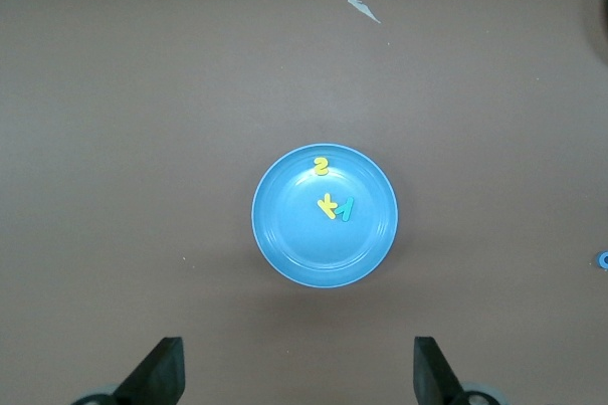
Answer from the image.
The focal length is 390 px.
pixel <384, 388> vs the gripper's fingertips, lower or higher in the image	lower
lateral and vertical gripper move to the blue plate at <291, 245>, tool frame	left 3.6 cm / down 3.8 cm
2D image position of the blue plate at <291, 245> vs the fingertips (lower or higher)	higher
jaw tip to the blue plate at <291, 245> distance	38.4 cm
